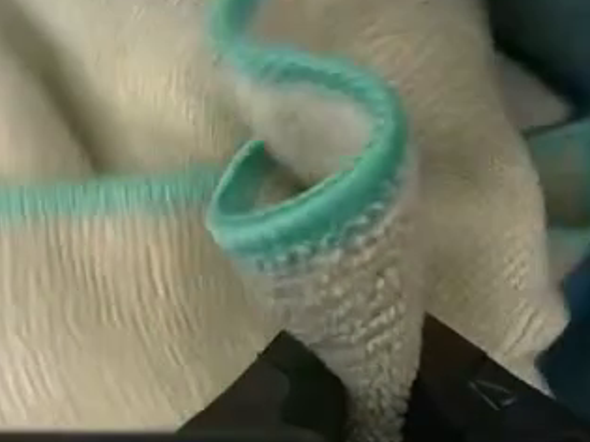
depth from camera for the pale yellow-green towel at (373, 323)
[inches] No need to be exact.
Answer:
About 3 in.
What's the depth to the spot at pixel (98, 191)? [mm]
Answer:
About 120 mm.
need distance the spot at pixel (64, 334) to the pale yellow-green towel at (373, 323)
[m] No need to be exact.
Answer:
About 0.07 m.
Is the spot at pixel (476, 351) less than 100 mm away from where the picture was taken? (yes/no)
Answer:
Yes.
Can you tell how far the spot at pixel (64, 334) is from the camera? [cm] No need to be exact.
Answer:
About 12 cm.
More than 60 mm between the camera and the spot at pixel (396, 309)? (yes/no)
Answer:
Yes.
